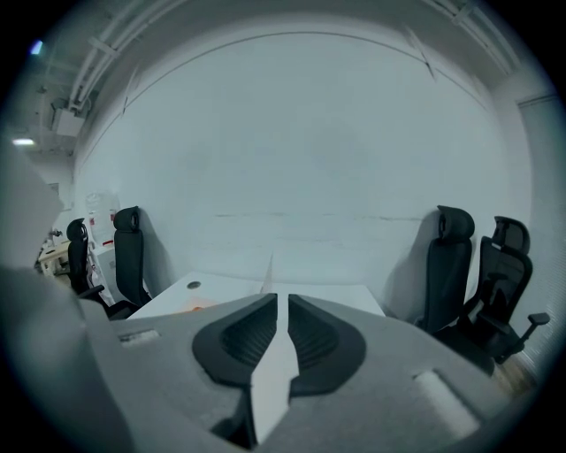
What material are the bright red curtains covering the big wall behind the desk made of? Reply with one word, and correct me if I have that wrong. Uncurtained
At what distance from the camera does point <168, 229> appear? That's 25.5in.
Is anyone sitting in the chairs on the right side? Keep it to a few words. No, they are empty
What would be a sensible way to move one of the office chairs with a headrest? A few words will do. Push it gently by the backrest
